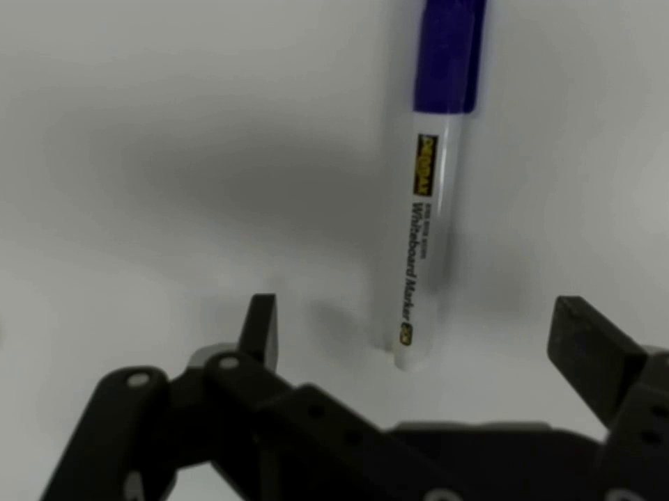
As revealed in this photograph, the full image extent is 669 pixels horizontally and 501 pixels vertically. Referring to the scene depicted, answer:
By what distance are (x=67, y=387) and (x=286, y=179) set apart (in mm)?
126

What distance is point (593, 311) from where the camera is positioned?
0.145 metres

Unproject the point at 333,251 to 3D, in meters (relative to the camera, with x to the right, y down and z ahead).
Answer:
(-0.001, 0.000, 0.187)

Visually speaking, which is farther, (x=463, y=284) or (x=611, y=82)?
(x=463, y=284)

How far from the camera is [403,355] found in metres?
0.189

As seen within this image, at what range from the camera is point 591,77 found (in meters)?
0.167

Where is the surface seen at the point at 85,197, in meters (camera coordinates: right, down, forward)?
(-0.087, -0.018, 0.177)

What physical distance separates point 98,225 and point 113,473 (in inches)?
4.70

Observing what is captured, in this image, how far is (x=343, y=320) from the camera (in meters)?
0.198

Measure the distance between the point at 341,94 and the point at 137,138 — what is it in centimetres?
7.0

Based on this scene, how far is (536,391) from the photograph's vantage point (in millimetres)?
212

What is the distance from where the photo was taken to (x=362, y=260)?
189 mm

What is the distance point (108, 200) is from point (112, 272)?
28mm

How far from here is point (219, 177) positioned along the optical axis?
176mm

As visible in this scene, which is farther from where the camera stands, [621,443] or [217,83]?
[217,83]

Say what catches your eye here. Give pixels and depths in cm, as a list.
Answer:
- marker [437,160]: 16.0 cm

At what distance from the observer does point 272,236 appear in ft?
0.605
